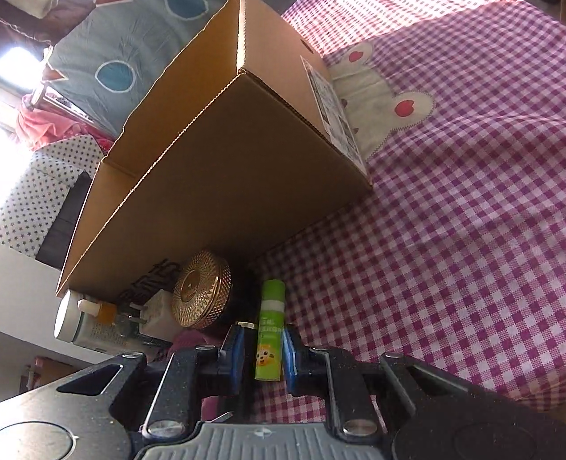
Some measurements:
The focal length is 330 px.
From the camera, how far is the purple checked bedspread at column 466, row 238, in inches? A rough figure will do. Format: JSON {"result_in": 6}
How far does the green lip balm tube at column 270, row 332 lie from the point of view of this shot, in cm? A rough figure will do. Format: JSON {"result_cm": 19}
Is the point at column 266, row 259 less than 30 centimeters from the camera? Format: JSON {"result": true}
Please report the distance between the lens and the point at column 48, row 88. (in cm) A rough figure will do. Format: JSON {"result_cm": 139}
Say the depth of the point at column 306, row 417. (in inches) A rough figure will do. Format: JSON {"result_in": 6}
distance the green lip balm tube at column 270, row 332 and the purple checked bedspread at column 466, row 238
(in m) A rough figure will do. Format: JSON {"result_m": 0.12}
